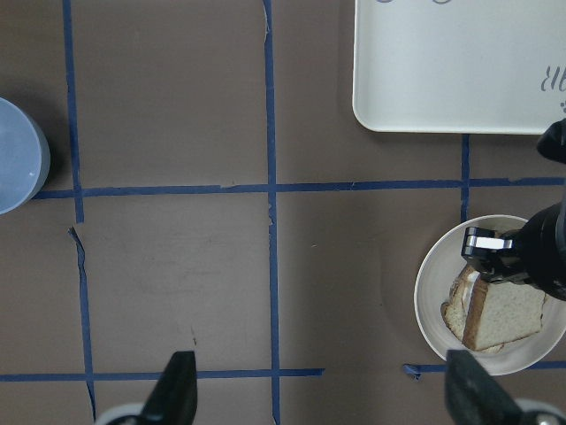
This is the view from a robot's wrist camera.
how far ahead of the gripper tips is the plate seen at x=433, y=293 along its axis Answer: Approximately 13.8 inches.
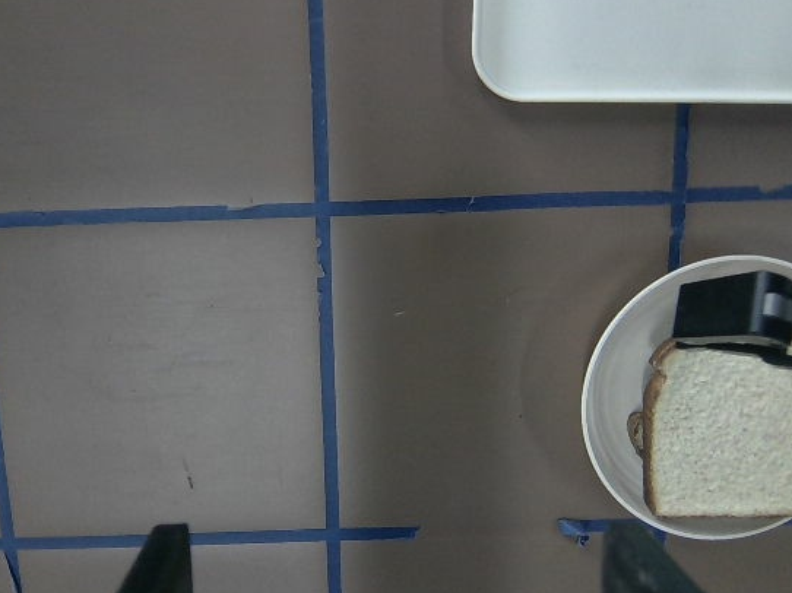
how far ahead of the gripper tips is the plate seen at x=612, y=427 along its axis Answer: Approximately 12.4 inches.
